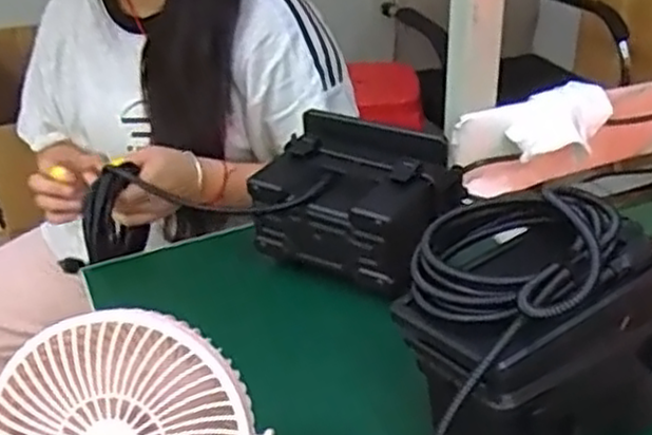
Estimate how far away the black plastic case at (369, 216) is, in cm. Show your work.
Opposite edges: (249, 179), (420, 238)
Physical size ≈ 18.3 cm
Apparent size = √((420 − 249)² + (238 − 179)²) = 181 px
Focal length ≈ 780 px
Distance = focal length × physical size ÷ apparent size = 780 × 18.3 ÷ 181 = 78.9 cm
